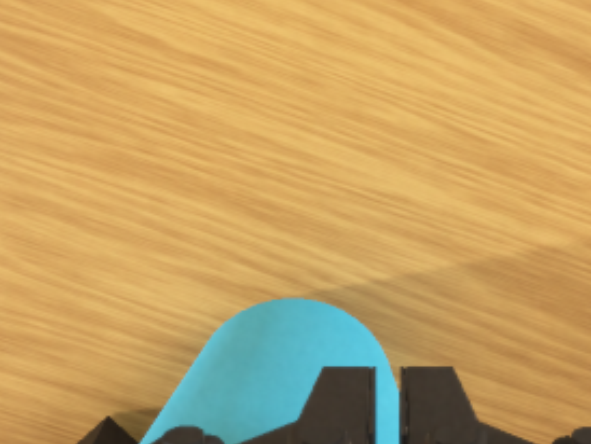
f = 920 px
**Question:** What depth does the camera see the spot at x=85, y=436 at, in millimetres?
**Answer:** 245 millimeters

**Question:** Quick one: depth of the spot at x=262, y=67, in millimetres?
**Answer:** 218 millimeters

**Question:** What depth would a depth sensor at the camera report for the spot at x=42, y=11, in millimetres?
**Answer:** 217 millimeters

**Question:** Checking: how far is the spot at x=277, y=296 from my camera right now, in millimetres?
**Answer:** 233 millimeters

